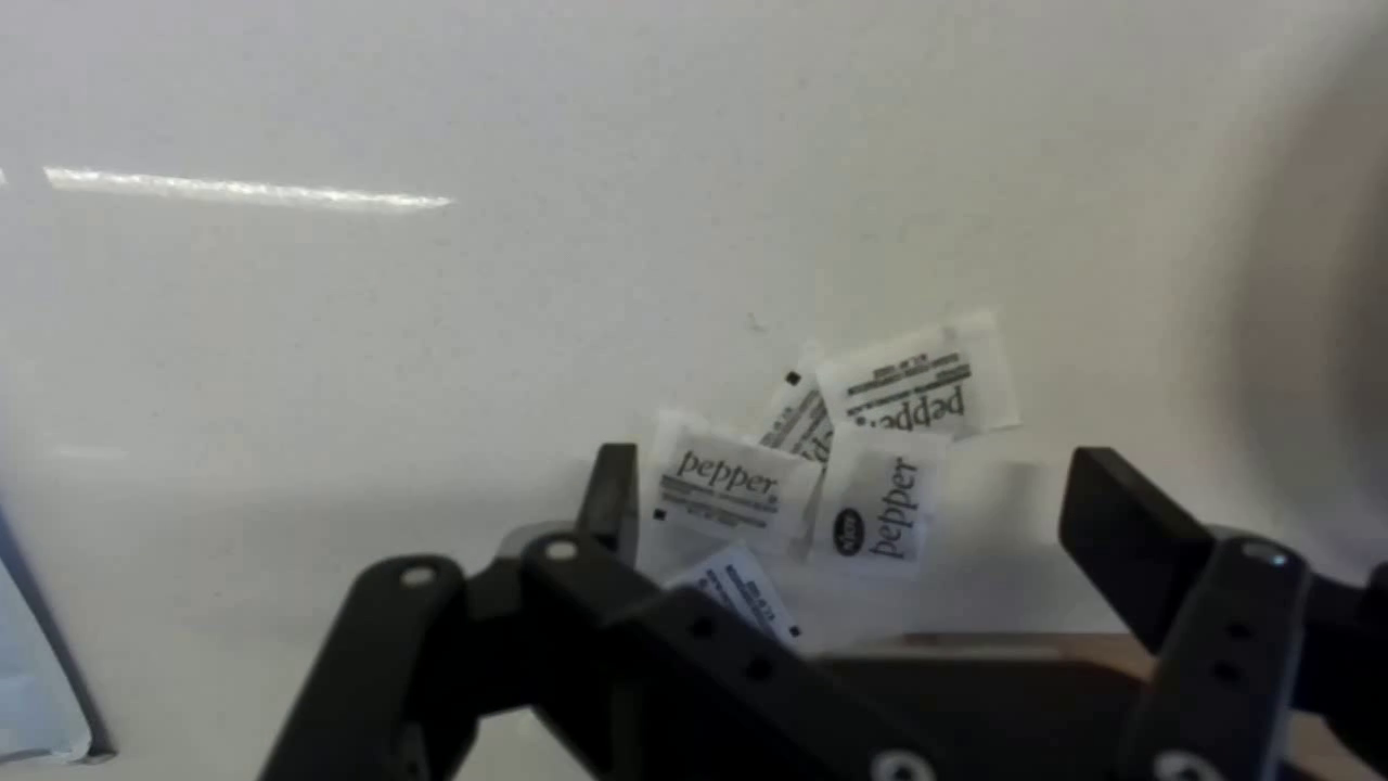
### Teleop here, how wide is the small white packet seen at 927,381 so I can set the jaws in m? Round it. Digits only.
0.02

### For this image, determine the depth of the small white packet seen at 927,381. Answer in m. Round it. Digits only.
0.17

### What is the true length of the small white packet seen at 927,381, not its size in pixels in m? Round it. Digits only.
0.04

